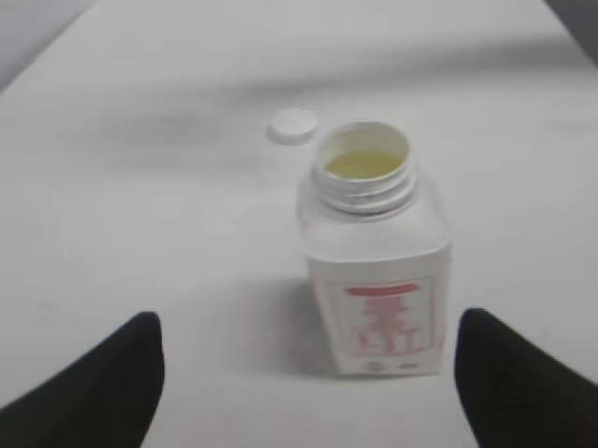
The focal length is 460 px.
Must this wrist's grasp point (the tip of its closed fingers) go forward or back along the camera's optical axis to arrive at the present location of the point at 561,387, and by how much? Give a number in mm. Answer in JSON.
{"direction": "back", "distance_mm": 39}

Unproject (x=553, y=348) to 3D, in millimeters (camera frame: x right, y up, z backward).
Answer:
(124, -68, -225)

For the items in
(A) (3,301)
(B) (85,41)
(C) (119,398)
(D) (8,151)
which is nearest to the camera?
(C) (119,398)

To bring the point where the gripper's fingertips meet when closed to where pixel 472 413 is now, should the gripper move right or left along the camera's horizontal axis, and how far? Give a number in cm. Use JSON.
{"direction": "right", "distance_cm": 3.8}

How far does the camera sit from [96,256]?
0.306 meters

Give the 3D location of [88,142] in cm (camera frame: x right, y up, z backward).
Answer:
(-18.2, 5.8, -40.0)

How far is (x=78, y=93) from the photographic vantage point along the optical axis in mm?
462

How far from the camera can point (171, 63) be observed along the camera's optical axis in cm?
48.6

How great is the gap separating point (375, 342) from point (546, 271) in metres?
0.126

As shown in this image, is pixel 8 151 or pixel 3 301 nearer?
pixel 3 301

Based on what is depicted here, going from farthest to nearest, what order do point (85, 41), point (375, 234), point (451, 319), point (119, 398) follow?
point (85, 41), point (451, 319), point (375, 234), point (119, 398)

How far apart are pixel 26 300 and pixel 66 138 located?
172mm

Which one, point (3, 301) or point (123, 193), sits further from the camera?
point (123, 193)

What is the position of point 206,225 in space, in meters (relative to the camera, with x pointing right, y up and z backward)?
(-0.064, -0.011, -0.315)

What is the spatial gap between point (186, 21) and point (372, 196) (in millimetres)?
490

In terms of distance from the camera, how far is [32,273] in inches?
11.87

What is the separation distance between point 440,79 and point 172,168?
0.791 feet

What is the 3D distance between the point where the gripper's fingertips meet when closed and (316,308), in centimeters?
14.0

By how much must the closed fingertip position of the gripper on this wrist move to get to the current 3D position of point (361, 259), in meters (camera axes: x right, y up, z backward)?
(0.018, 0.018, -0.036)

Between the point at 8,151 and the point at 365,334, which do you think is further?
the point at 8,151

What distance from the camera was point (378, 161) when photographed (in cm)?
16.5

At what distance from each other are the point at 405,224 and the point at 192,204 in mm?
209

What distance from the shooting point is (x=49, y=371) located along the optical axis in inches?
9.91

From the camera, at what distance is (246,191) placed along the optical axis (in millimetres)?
333

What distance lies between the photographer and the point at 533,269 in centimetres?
25.9

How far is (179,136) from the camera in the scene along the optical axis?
39.1 cm

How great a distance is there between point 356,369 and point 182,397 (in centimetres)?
9.0
